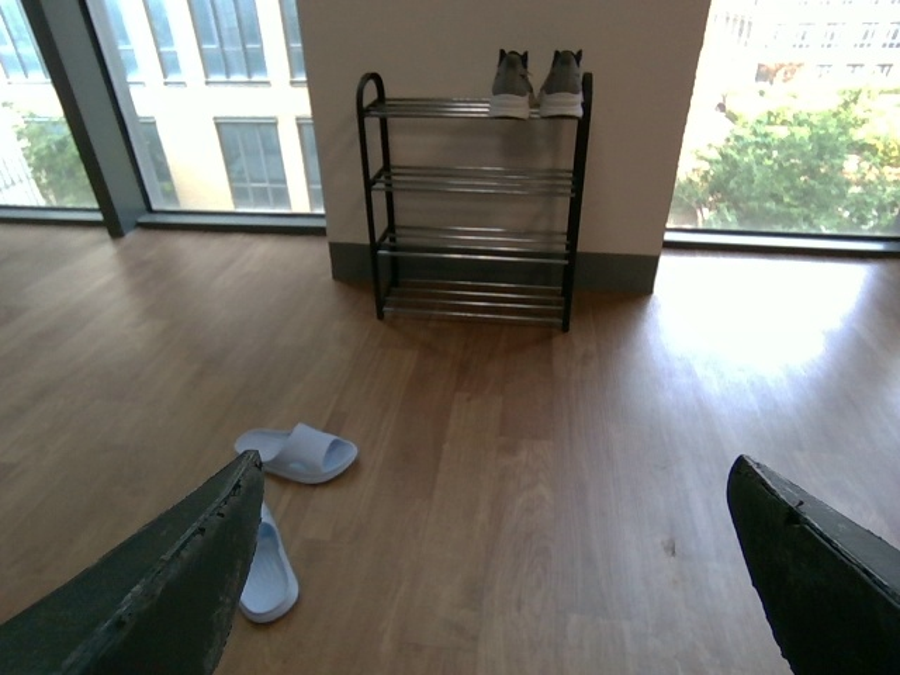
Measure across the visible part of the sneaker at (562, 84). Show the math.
Physical span ≈ 7.4 cm
Endpoints: (543, 84), (580, 84)
Span in the image = 580 - 543 = 37 px
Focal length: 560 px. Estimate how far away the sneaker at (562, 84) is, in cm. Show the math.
Distance = focal length * physical span / span in the image = 560 * 7.4 / 37 = 112.0 cm
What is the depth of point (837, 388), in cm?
112.8
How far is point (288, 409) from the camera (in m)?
1.056
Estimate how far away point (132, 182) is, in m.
1.858
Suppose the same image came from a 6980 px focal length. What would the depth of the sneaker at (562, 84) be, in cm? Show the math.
Distance = focal length * physical span / span in the image = 6980 * 7.4 / 37 = 1396.0 cm
